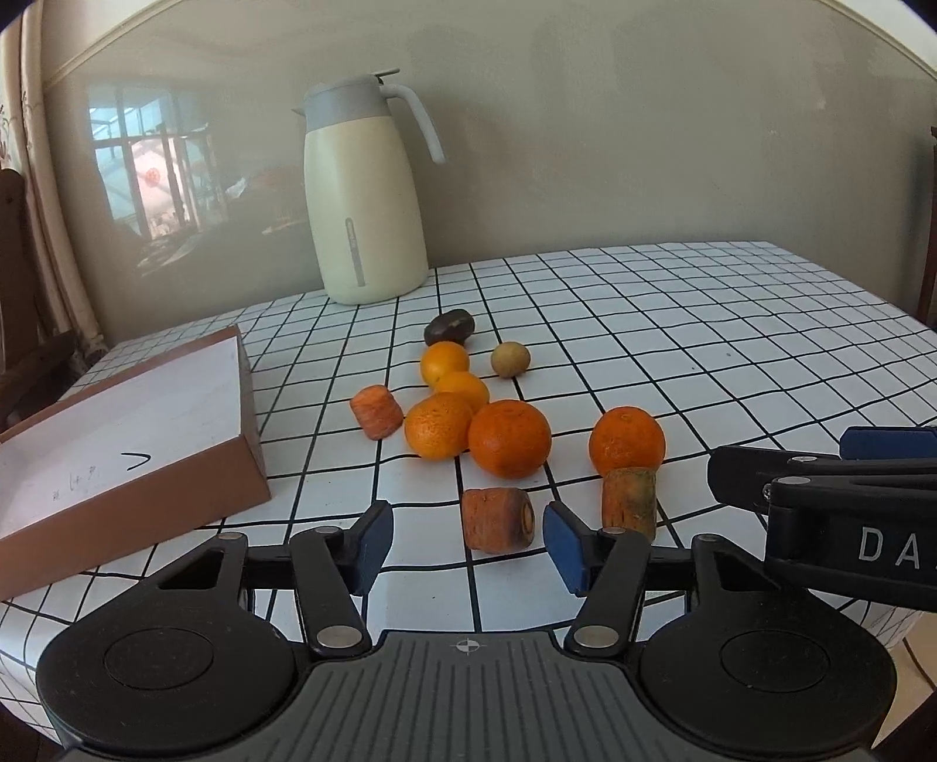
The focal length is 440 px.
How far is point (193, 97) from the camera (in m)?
0.418
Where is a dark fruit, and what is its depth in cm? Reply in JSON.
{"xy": [449, 326], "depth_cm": 33.4}
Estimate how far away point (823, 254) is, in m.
0.607
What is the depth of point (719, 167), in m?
0.532
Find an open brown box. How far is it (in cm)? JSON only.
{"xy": [249, 445], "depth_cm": 21.5}
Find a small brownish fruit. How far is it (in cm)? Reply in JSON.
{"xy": [509, 359], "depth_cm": 29.7}
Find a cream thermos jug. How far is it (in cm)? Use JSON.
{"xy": [366, 198], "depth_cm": 42.0}
